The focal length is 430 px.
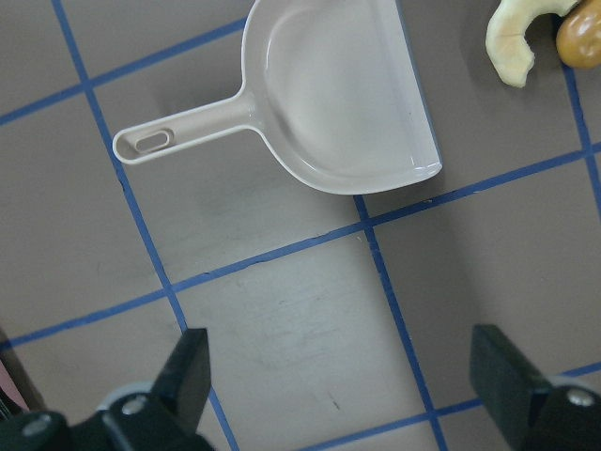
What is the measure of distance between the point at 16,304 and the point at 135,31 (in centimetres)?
34.6

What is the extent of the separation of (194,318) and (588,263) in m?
0.434

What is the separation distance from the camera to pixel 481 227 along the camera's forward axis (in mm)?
466

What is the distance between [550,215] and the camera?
1.508 ft

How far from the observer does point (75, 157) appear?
49.1cm

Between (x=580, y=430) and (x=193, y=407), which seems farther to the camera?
(x=193, y=407)

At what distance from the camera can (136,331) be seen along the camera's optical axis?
504 millimetres

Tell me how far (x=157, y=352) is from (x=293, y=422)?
0.177m

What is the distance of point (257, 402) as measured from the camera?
1.645 ft

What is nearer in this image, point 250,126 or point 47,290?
point 250,126

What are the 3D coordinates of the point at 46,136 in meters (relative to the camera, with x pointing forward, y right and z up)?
(0.492, -0.293, 0.100)

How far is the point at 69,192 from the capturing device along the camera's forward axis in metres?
0.495

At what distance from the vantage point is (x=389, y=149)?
0.449 m

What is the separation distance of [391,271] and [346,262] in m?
0.050

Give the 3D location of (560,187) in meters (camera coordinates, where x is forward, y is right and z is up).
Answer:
(0.457, 0.269, 0.039)

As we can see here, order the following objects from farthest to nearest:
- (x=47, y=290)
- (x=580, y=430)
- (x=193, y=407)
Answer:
(x=47, y=290), (x=193, y=407), (x=580, y=430)

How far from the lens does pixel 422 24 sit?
45.4 centimetres

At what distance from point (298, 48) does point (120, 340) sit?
1.257 ft

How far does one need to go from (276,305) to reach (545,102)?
0.359m

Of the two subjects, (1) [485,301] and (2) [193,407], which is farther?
(1) [485,301]

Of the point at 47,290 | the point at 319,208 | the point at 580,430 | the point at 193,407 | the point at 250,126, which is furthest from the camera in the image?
the point at 47,290

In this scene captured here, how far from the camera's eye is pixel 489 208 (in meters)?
0.463

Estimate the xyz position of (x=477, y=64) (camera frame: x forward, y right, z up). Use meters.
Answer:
(0.454, 0.181, 0.168)
